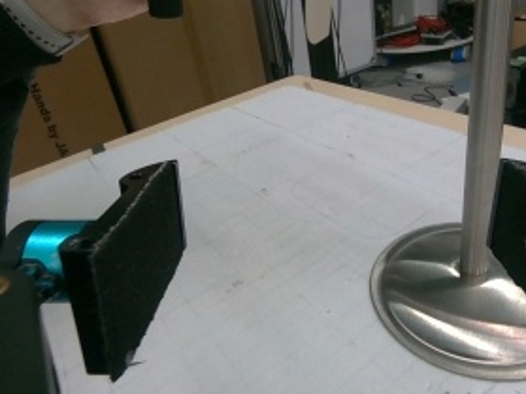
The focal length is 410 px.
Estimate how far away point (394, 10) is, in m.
3.362
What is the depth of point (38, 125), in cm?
180.5
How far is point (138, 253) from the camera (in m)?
0.077
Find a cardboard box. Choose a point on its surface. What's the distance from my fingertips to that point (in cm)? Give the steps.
Where the fingertips would meet: pixel (325, 191), depth ≈ 11.2 cm
Cardboard box: pixel (183, 61), depth ≈ 196.6 cm
Ahead = object depth - fingertip depth = 196.6 - 11.2 = 185.4 cm
Right of the fingertips ≈ -53.5 cm
Down from the fingertips ≈ -51.6 cm
Distance = √(ahead² + right² + down²) = √(185.4² + (-53.5)² + (-51.6)²) = 199.7 cm
